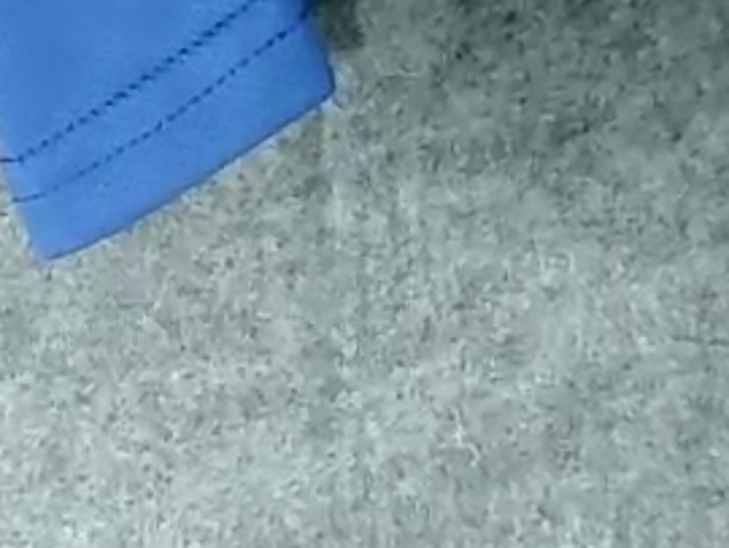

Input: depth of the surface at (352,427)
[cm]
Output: 21.7 centimeters
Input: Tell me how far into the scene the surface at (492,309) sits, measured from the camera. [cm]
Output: 21.2 centimeters
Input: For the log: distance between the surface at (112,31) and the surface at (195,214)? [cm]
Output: 3.7 centimeters
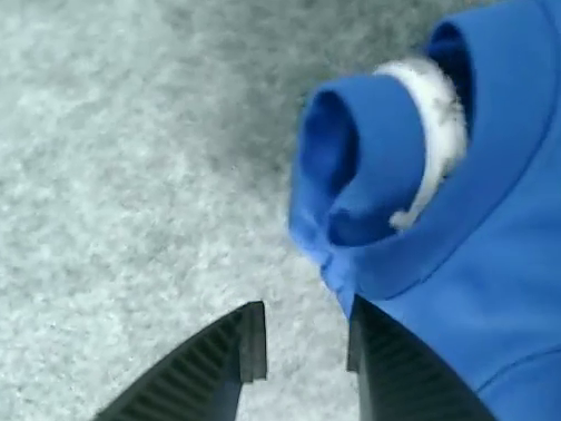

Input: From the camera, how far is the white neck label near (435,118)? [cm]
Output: 11.8 centimeters
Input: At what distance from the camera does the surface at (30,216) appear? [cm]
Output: 15.1 centimeters
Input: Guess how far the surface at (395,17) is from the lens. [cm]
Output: 13.2 centimeters
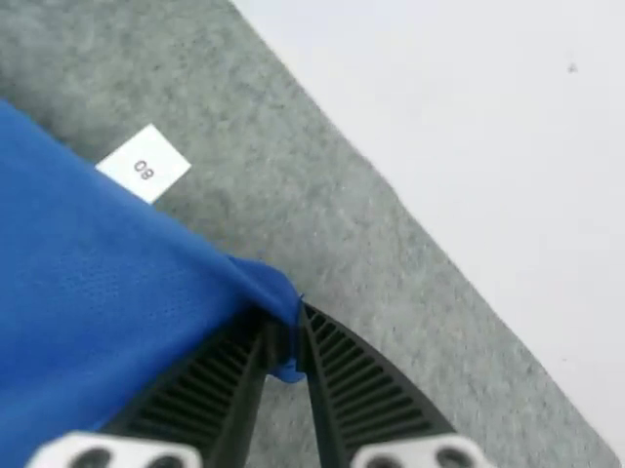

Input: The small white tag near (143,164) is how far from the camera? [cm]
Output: 20.0 centimeters
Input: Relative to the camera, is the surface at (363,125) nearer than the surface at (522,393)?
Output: yes
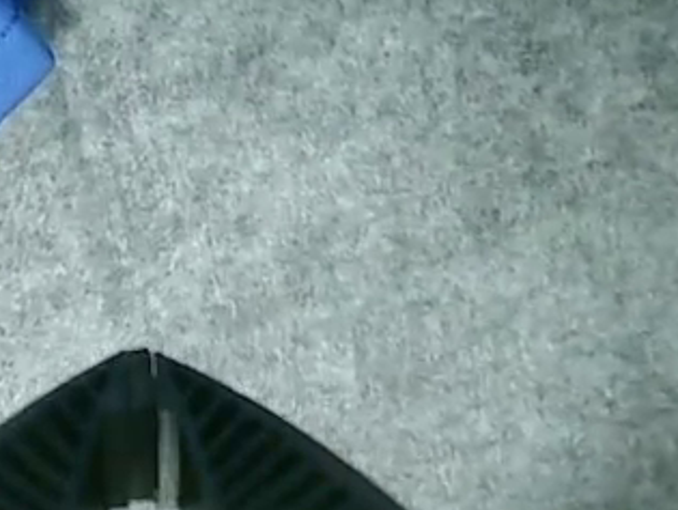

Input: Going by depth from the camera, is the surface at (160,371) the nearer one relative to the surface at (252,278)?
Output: yes
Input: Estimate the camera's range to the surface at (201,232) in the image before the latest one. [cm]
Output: 20.9 centimeters
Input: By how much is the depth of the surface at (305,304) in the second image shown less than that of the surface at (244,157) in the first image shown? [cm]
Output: 4.5 centimeters
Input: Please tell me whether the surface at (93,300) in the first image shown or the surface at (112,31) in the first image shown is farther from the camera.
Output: the surface at (93,300) in the first image shown
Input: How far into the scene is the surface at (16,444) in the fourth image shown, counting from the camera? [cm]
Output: 10.7 centimeters
